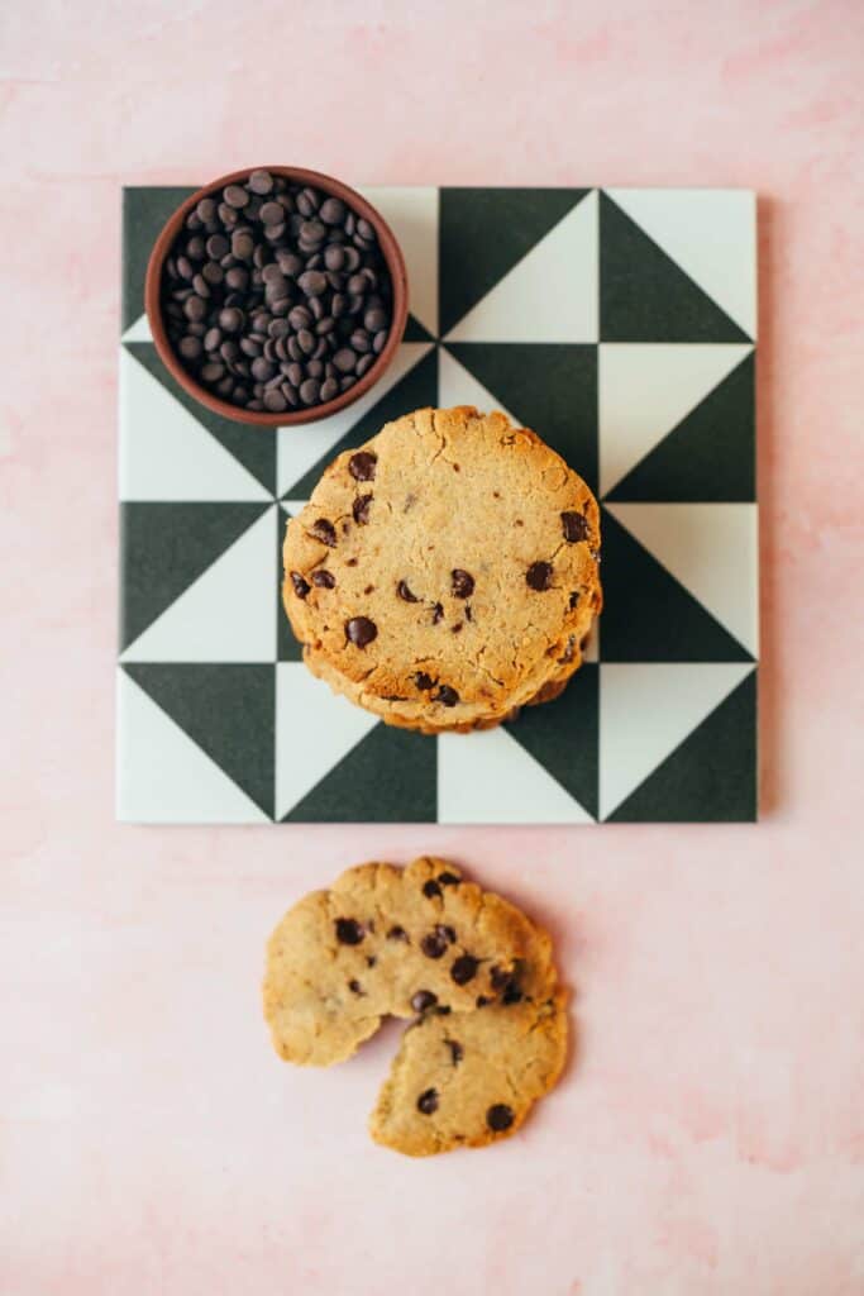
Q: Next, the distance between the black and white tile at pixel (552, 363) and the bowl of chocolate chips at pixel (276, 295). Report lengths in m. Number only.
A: 0.094
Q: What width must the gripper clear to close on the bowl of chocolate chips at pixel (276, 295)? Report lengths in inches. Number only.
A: 3.1
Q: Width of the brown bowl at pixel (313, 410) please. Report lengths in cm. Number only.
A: 7.8
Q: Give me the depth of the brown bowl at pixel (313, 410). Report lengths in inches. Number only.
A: 18.3
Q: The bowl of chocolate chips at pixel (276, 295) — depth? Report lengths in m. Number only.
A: 0.464
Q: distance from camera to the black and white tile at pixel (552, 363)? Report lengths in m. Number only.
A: 0.501
